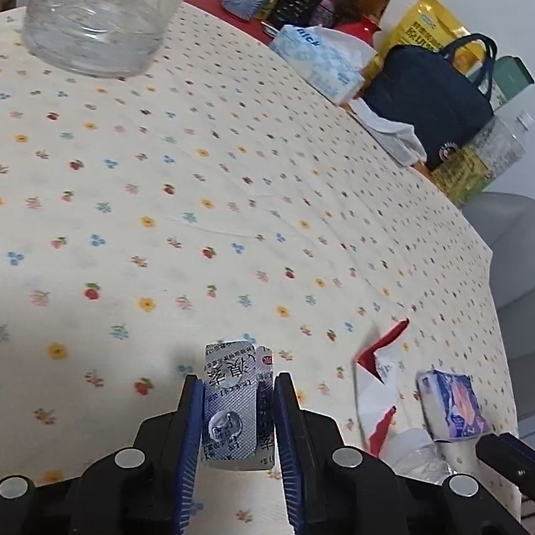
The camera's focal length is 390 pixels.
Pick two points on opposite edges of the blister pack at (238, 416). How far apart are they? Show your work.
True size ≈ 4.2 cm
Edges: (238, 340), (238, 471)
Apparent size = 471 − 340 = 131 px
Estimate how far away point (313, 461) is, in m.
0.076
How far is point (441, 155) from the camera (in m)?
0.617
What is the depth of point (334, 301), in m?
0.249
